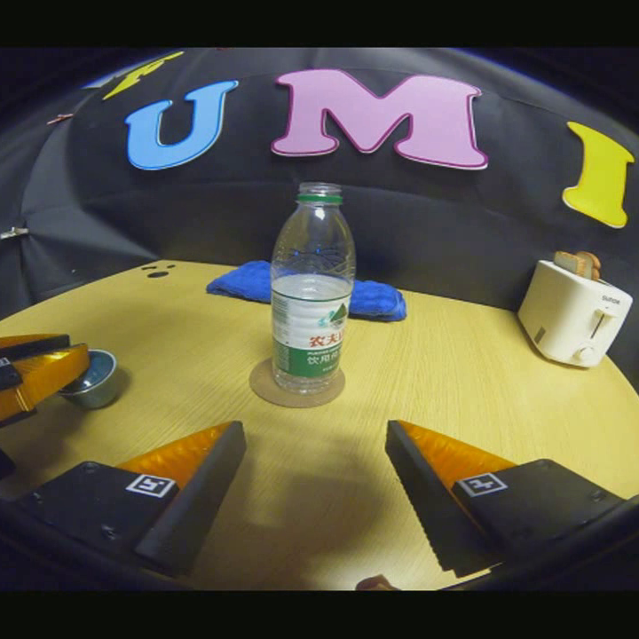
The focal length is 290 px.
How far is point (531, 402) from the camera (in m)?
0.253
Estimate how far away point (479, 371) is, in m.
0.307
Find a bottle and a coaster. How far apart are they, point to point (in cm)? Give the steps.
Bottle: at (311, 263), depth ~ 18.9 cm
Coaster: at (264, 387), depth ~ 27.1 cm
Offset in the image plane ~ 11.5 cm
Depth offset = 27.1 - 18.9 = 8.2 cm
Total distance = sqrt(offset in the image plane**2 + depth offset**2) = sqrt(11.5**2 + 8.2**2) = 14.1 cm
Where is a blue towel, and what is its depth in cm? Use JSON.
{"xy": [374, 300], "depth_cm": 40.6}
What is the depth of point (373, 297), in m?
0.412
